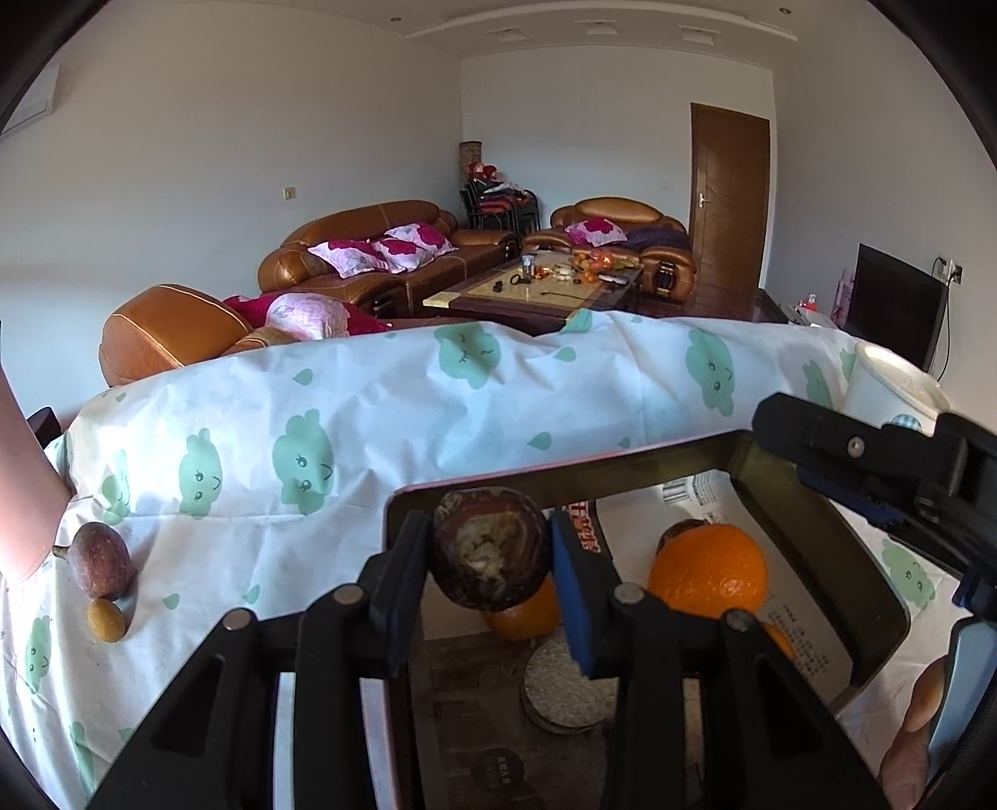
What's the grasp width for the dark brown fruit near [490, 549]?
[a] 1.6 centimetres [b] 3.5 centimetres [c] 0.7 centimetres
[b]
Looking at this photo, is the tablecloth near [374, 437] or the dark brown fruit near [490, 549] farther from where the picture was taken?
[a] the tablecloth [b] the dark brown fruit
[a]
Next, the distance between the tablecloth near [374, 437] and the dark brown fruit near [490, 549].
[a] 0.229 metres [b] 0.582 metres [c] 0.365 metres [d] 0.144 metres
[d]
